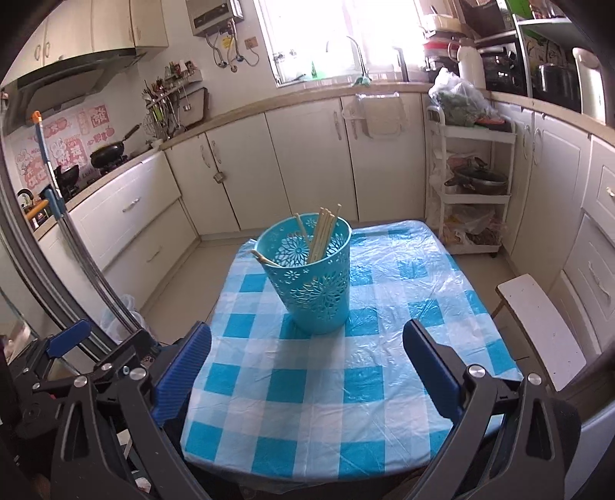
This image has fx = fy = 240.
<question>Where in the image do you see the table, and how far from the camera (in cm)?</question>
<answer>(307, 384), 31 cm</answer>
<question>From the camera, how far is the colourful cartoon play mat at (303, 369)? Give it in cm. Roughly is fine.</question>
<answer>I can't spot any colourful cartoon play mat.</answer>
